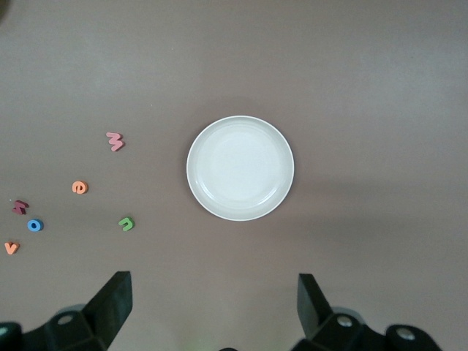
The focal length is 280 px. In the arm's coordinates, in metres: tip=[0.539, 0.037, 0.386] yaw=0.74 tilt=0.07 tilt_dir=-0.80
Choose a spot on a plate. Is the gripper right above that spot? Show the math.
Plate: pixel (239, 160)
Going straight down, the gripper lands at: (227, 169)
Gap right in the image ~ 0.023 m
Gap up in the image ~ 0.017 m
Image right, in the arm's axes = (cos(yaw), sin(yaw)) = (cos(0.74), sin(0.74)) = (0.738, 0.674)
Image up, in the arm's axes = (-sin(yaw), cos(yaw)) = (-0.674, 0.738)
Move = gap right * image right + gap up * image up = 0.023 * (0.738, 0.674) + 0.017 * (-0.674, 0.738) = (0.006, 0.028) m
New position = tip + move = (0.539, 0.037) + (0.006, 0.028) = (0.545, 0.065) m
Length of the move = sqrt(0.006**2 + 0.028**2) = 0.029 m
Lined up (within 0.02 m)? 0.029 >= 0.02, so no
